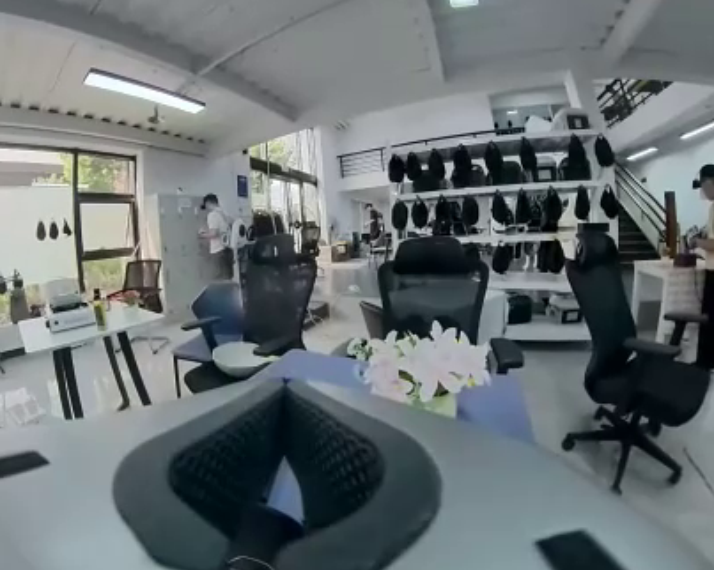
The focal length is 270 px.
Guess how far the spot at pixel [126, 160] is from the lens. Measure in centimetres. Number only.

281.3

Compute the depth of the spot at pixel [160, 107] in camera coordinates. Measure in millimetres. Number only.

2256

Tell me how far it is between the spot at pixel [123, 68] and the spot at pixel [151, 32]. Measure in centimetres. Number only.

64.3

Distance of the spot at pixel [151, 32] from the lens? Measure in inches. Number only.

45.0

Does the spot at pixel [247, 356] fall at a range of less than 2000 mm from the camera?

Yes.

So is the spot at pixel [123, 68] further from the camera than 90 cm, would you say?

Yes.

